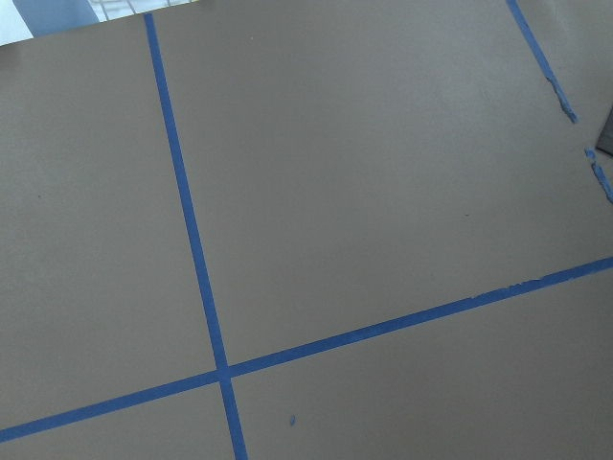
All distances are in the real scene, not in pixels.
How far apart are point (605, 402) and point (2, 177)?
606 millimetres

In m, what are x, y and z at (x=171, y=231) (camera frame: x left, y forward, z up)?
(0.130, 0.430, 0.001)

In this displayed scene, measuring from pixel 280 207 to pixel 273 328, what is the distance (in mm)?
116

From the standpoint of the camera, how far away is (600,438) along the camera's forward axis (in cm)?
37.9

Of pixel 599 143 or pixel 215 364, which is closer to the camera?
pixel 215 364

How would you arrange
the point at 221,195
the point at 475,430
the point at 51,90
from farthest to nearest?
the point at 51,90 → the point at 221,195 → the point at 475,430

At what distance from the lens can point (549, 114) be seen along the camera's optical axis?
46.7 centimetres

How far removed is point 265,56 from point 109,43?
0.17 meters

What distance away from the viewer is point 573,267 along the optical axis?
1.380ft

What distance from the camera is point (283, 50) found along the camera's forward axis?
489 millimetres

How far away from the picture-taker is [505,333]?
0.40m

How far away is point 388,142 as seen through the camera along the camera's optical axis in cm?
45.8

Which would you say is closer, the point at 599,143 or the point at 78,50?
the point at 599,143

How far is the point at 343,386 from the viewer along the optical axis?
1.283ft

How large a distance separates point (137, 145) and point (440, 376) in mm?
368

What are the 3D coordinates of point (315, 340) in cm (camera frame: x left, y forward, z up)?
(-0.8, 40.2, -9.7)

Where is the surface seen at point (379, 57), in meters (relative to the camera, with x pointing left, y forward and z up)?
(-0.080, 0.487, 0.191)

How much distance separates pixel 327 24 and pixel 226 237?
0.878 feet

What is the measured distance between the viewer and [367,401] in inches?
15.27

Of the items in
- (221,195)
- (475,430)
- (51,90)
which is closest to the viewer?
(475,430)

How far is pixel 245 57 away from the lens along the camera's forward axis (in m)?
0.49

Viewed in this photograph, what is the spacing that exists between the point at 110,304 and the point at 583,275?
44.3 cm

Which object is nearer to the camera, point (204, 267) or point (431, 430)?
point (431, 430)
